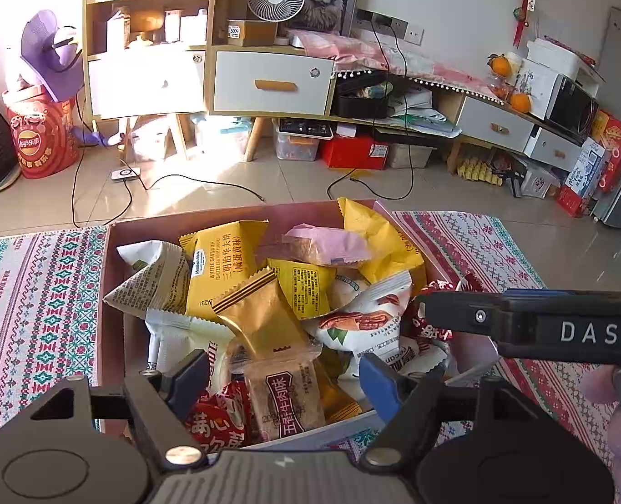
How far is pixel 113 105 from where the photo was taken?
849 millimetres

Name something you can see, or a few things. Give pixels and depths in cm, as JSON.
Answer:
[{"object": "pink box", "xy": [110, 283], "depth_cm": 20.0}]

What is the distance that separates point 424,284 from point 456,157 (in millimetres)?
1310

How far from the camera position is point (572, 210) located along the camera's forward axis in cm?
148.8

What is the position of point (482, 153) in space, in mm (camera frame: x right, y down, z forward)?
(820, -476, 1417)

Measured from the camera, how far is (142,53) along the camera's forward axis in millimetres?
775

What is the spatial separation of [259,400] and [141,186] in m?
0.951

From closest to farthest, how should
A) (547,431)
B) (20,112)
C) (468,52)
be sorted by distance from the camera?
(547,431) → (20,112) → (468,52)

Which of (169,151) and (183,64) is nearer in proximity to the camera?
(183,64)

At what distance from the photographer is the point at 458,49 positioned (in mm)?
1220

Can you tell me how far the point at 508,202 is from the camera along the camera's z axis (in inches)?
54.52

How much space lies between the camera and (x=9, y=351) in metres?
0.174

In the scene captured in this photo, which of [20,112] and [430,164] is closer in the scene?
[20,112]

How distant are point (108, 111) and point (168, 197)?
36.4 cm

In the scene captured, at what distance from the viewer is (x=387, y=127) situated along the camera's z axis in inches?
45.32

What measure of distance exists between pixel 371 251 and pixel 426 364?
0.103m

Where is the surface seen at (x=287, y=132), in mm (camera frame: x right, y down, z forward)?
(-72, -399, 1080)

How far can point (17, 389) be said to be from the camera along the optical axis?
0.511ft
